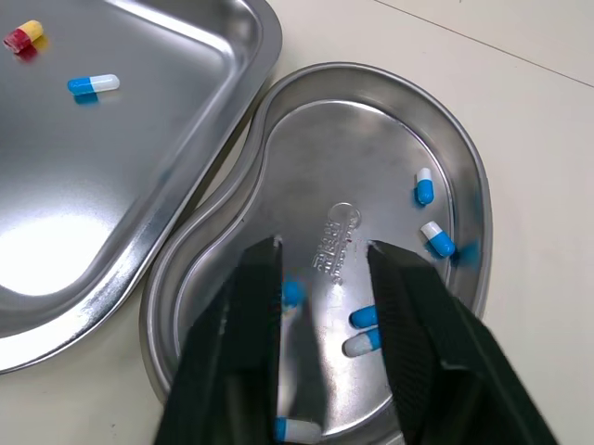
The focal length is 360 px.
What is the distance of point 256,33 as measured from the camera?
0.638ft

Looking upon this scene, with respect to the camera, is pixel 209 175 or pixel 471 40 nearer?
pixel 209 175

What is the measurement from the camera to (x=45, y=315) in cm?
12.4

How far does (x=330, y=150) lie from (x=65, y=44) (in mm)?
157

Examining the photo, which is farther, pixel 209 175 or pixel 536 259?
pixel 536 259

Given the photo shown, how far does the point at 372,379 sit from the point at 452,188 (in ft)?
0.344

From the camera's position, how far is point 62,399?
0.410 ft

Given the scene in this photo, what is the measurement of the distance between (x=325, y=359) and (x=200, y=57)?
177mm

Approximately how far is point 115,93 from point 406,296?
18.3 centimetres

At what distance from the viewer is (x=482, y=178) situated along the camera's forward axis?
17.7 cm

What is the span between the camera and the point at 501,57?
10.19 inches

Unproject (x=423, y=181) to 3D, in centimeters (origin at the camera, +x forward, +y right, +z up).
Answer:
(18.2, 6.4, 2.2)

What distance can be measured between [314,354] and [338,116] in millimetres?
125

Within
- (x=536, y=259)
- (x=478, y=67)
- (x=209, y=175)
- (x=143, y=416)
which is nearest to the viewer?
(x=143, y=416)

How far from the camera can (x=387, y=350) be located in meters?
0.086

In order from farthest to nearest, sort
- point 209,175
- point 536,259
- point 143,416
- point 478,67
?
point 478,67
point 536,259
point 209,175
point 143,416

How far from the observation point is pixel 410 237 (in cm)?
17.7

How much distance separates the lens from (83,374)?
12.9cm

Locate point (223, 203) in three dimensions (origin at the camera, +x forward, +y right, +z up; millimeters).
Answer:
(148, -30, 9)

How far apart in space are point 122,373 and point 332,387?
79mm

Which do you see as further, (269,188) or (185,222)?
(269,188)

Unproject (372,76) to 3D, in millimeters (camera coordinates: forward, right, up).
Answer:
(187, 40, 77)

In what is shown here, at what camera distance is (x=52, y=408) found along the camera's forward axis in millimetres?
123
